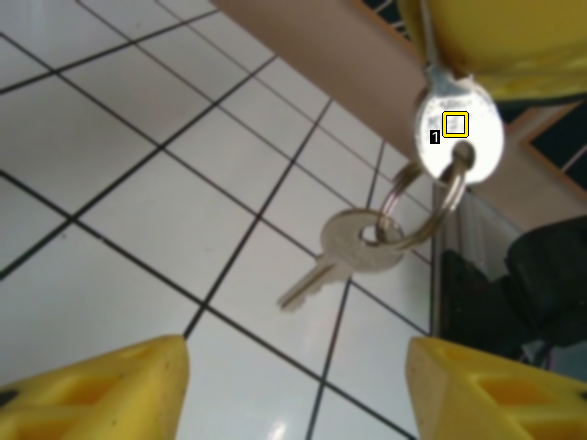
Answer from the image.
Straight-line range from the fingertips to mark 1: 2.6 in.
